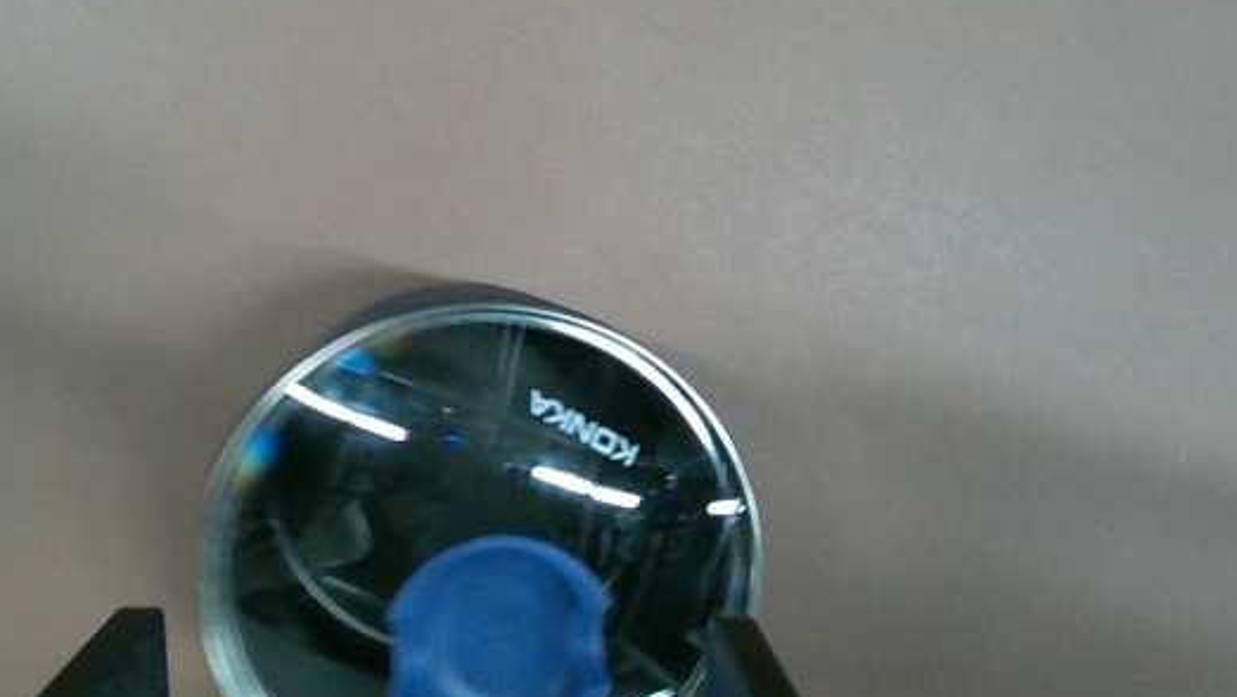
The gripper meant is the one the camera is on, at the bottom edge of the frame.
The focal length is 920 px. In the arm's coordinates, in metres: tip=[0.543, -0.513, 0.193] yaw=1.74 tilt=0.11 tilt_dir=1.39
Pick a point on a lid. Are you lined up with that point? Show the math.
Lid: at (465, 418)
Going straight down, the gripper lands at: (422, 475)
Offset right in the picture ~ 0.013 m
Offset up in the picture ~ 0.019 m
Picture right, in the arm's axes = (cos(yaw), sin(yaw)) = (cos(1.74), sin(1.74)) = (-0.168, 0.986)
Picture up, in the arm's axes = (-sin(yaw), cos(yaw)) = (-0.986, -0.168)
Move = offset right * picture right + offset up * picture up = 0.013 * (-0.168, 0.986) + 0.019 * (-0.986, -0.168) = (-0.021, 0.010) m
New position = tip + move = (0.543, -0.513) + (-0.021, 0.010) = (0.522, -0.503) m
Distance to move = sqrt((-0.021)**2 + 0.010**2) = 0.023 m
Lined up (within 0.02 m)? 0.023 >= 0.02, so no
